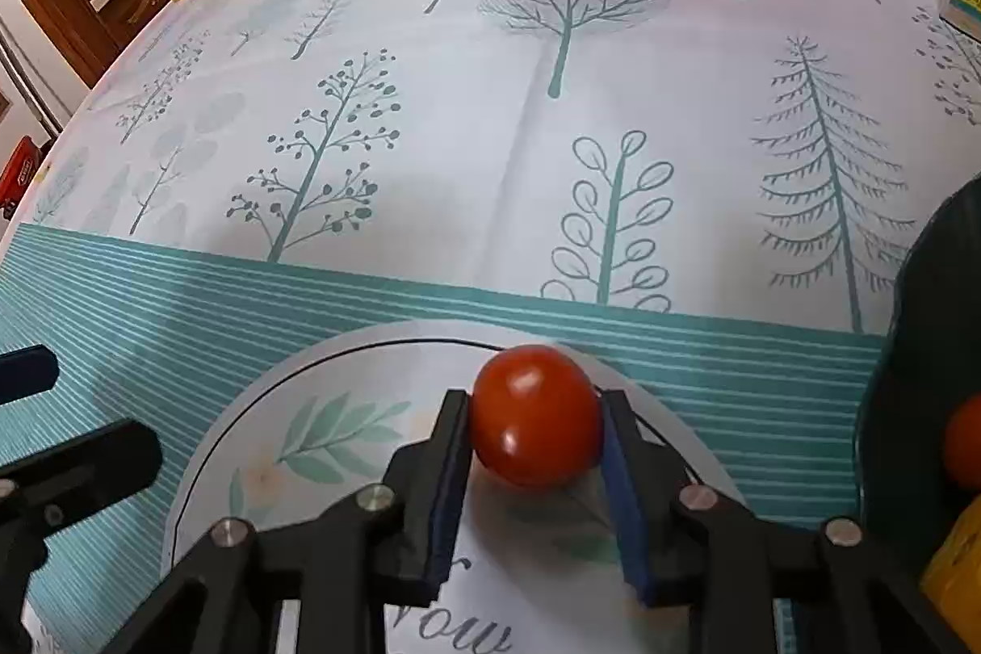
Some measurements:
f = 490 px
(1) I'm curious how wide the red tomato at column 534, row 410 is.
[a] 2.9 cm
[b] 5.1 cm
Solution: a
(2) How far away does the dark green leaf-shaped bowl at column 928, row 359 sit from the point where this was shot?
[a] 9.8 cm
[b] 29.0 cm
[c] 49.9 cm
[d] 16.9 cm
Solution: a
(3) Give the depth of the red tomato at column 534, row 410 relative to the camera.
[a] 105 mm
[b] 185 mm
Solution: a
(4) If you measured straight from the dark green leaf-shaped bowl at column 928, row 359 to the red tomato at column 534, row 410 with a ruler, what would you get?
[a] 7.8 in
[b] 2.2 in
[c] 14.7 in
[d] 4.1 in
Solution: d
